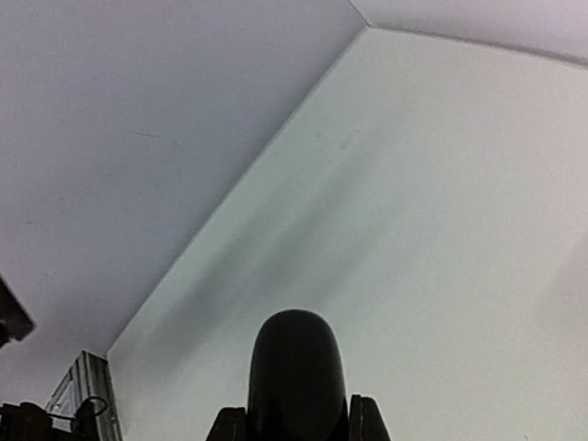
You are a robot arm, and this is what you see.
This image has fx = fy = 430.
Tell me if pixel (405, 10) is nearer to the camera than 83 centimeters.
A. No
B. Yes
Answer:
B
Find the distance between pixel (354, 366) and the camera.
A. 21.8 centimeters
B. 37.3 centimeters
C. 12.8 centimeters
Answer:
B
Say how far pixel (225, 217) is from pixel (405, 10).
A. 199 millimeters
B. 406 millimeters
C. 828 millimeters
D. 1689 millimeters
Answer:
B
